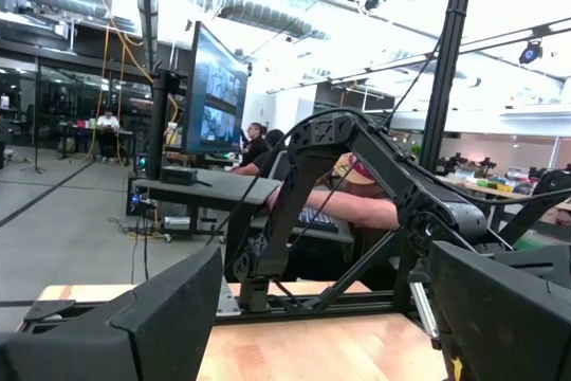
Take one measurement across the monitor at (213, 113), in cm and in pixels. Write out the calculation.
Real size ≈ 41.1 cm
Edge pixels: (209, 152), (221, 44)
Size in the image = √((221 - 209)² + (152 - 44)²) = 109 px
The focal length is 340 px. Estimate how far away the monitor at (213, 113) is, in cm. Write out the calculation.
Depth = focal length · real size / size in the image = 340 · 41.1 / 109 = 128.2 cm
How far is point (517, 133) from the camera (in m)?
5.472
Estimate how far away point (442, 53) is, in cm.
73.6
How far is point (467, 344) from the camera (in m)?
0.086
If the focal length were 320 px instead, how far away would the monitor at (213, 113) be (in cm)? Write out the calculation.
Depth = focal length · real size / size in the image = 320 · 41.1 / 109 = 120.7 cm
